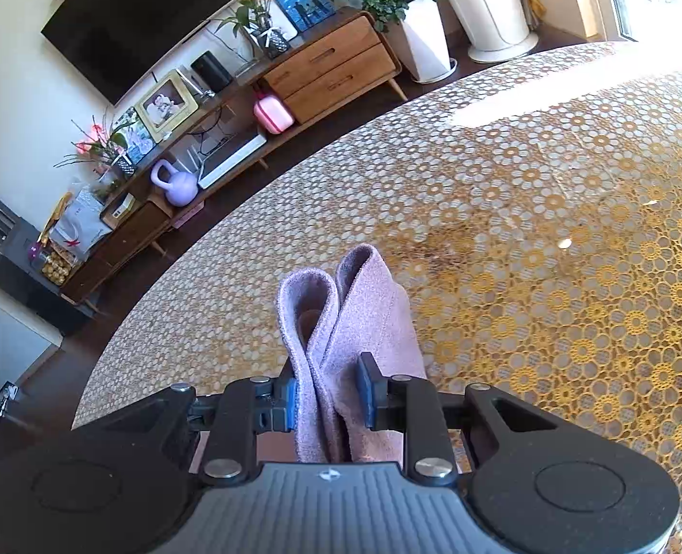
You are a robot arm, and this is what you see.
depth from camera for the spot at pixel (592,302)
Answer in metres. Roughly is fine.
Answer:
Roughly 0.22 metres from the viewpoint.
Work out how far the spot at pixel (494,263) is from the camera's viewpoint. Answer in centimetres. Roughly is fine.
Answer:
Close to 28 centimetres.
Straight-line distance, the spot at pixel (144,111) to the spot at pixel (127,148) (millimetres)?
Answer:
Looks like 217 millimetres.
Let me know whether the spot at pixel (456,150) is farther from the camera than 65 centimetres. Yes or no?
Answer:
No
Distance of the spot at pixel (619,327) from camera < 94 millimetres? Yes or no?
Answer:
No
